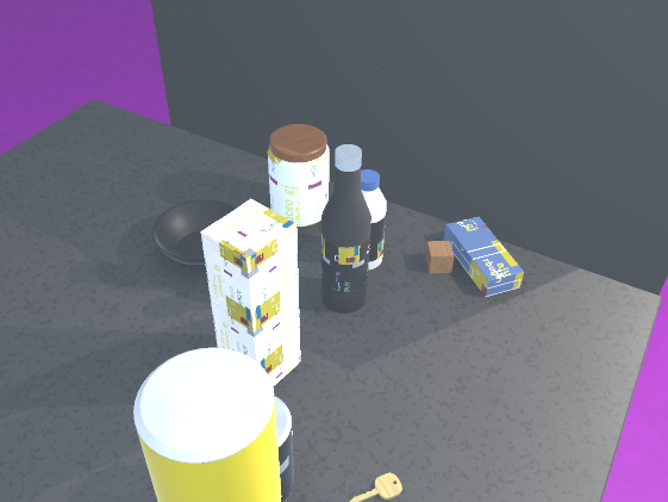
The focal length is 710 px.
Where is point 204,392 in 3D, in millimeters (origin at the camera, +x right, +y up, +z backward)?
(-69, -76, -380)

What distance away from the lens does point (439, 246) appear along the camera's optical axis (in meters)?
0.977

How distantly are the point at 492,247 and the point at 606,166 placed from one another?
273 mm

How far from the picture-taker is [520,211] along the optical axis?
1232 millimetres

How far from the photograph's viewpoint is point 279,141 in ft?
3.242

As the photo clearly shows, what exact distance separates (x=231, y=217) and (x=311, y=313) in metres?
0.243

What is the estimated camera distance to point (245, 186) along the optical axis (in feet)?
3.693

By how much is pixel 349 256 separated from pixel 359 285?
5.6 cm

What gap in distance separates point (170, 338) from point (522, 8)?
0.675m

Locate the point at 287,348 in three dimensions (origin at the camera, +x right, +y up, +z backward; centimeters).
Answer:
(-5.3, -11.3, -82.0)

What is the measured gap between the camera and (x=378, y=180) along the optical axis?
35.66 inches

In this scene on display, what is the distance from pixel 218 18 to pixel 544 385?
0.892m

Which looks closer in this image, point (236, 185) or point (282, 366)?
point (282, 366)

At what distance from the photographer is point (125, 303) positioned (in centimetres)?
93.3

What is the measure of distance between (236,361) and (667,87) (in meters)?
0.838

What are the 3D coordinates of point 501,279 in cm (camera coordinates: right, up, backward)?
(22.2, -3.8, -93.5)

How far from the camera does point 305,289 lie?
95.6cm

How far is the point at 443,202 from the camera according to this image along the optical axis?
130.6cm

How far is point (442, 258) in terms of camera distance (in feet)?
3.162
